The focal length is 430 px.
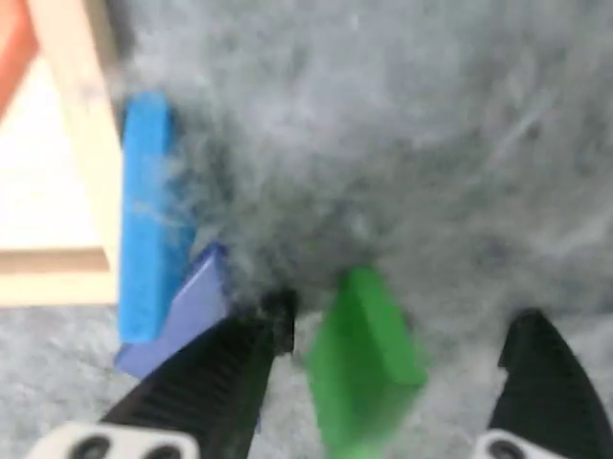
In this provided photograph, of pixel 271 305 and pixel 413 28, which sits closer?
pixel 413 28

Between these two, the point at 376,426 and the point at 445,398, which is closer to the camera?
the point at 376,426

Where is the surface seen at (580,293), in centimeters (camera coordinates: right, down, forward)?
(6.7, 1.6, 11.0)

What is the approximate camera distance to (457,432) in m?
0.138

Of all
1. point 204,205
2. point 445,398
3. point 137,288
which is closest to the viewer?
point 137,288

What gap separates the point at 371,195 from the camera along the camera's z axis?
0.324ft

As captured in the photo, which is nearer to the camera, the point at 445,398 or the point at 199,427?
the point at 199,427

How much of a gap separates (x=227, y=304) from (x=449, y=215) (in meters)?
0.060

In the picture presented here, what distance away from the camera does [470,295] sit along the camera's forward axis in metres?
0.111

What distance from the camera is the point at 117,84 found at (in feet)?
0.275

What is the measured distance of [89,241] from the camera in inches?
4.14

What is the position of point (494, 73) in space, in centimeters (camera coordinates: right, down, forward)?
(3.5, -3.1, 8.5)

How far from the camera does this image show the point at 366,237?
0.104 m

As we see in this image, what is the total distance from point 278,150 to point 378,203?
0.026 m

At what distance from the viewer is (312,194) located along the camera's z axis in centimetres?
9.9

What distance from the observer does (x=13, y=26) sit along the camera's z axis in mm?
77

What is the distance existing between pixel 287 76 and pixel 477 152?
43mm

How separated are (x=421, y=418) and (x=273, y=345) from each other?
56 mm

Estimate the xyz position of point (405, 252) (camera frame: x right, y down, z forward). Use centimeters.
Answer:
(2.2, 0.6, 10.6)

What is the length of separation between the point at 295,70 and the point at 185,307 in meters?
0.063

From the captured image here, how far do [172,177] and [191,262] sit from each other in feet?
0.084

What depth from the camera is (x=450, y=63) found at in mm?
85

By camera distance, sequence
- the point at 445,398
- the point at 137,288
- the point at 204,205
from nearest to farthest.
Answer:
1. the point at 137,288
2. the point at 204,205
3. the point at 445,398
